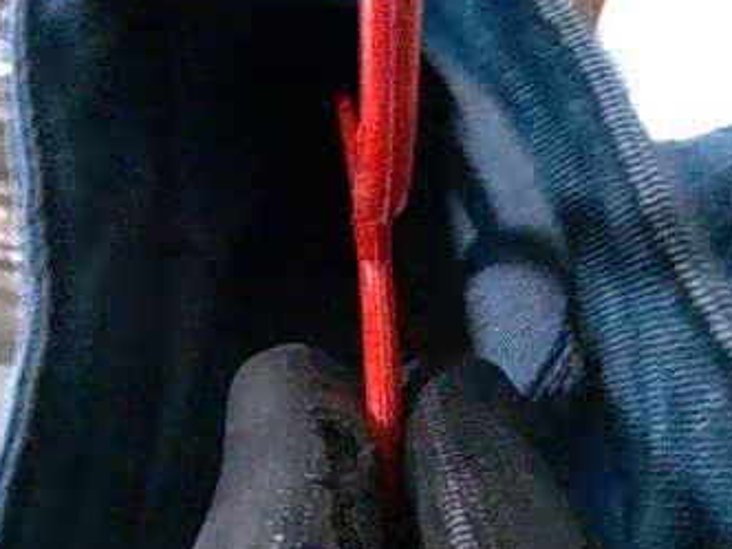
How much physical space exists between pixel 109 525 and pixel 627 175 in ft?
0.257

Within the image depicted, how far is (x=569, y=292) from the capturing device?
107mm

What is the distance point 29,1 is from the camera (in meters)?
0.115

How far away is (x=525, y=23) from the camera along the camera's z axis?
3.89 inches

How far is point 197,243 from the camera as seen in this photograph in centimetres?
13.8

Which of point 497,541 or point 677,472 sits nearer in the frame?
point 497,541

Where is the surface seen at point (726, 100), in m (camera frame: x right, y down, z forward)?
(0.138, -0.066, 0.354)

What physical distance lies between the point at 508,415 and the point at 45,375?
6.3 cm

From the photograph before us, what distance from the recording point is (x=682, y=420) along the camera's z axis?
8.9 centimetres

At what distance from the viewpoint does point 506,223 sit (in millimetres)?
120

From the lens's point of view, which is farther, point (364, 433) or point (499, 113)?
point (499, 113)

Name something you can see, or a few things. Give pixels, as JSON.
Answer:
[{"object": "red hanger", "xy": [389, 65]}]

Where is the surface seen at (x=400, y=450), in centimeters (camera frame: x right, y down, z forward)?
(0.3, 1.5, 7.7)

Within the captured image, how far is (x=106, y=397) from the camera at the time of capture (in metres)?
0.120

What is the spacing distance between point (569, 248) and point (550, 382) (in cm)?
1.9

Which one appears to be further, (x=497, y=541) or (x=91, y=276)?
(x=91, y=276)

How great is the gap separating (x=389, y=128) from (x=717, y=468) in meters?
0.044

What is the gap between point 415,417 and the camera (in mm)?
79
